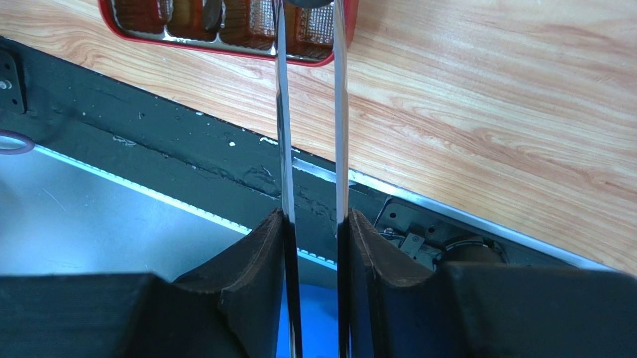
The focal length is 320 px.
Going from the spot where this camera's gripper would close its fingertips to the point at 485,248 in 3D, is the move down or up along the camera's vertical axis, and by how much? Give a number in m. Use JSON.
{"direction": "down", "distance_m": 0.048}

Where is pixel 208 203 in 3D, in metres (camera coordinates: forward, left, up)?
(0.371, 0.123, -0.029)

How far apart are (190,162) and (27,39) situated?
0.20 m

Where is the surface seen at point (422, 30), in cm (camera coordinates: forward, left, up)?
(24.7, -8.4, 11.4)

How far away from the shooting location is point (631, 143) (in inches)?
9.87

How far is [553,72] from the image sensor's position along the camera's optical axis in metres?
0.24

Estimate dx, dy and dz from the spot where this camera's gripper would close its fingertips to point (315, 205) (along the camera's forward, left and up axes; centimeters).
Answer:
(19.1, -0.2, -1.2)

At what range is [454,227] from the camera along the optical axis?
312mm

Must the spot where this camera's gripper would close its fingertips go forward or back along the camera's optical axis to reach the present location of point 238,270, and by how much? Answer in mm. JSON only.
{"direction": "back", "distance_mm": 72}

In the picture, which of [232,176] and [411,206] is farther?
[232,176]

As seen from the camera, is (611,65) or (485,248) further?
(485,248)

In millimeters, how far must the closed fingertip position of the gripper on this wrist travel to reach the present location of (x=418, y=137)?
174

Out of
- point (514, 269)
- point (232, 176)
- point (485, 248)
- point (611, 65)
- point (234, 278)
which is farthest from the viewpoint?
point (232, 176)

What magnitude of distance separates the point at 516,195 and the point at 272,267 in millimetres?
280

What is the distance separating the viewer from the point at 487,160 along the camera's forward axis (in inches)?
11.12

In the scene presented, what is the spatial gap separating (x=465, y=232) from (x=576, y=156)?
111mm

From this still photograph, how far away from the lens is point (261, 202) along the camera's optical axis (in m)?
0.35

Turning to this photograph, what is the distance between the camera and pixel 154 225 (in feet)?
1.35

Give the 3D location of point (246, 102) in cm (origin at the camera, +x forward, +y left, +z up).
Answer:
(30.8, 6.5, 7.2)

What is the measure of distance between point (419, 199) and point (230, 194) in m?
0.20

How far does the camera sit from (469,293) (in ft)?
0.11

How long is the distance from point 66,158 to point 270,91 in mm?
284

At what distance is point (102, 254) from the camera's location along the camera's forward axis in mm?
465

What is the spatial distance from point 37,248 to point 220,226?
0.34m

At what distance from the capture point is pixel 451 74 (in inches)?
10.11

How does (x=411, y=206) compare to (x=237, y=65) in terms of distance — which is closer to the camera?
(x=237, y=65)

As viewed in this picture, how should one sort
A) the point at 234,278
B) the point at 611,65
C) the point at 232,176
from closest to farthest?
1. the point at 234,278
2. the point at 611,65
3. the point at 232,176
